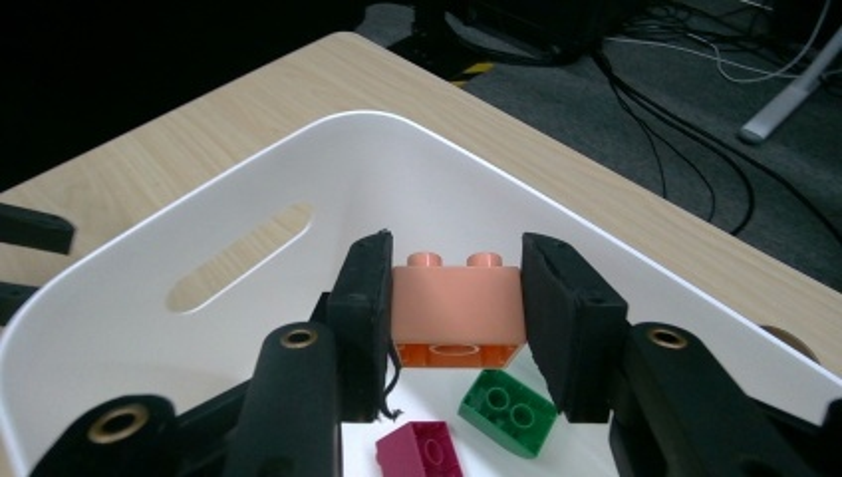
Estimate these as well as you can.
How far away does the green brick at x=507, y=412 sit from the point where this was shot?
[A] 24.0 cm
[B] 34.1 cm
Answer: A
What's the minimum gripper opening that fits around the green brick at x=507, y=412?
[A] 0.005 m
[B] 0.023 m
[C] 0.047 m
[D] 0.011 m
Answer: C
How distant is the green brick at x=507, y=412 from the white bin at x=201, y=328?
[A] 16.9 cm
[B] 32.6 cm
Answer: A
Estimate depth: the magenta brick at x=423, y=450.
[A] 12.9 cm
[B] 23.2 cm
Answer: B
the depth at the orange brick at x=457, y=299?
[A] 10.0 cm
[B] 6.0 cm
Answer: A
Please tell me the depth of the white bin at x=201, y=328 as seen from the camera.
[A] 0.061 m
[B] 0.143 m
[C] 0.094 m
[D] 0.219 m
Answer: D
